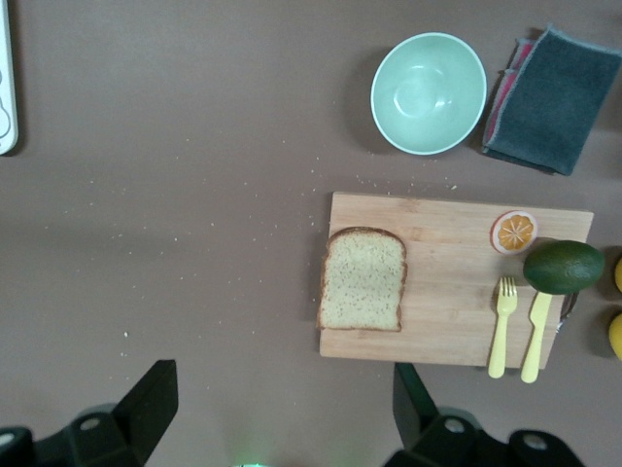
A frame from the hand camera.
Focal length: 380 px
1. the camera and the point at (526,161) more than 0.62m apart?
No.
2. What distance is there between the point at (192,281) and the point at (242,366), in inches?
6.0
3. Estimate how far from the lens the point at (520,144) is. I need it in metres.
0.431
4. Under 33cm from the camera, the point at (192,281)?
No.
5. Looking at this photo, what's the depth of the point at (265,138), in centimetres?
45.7
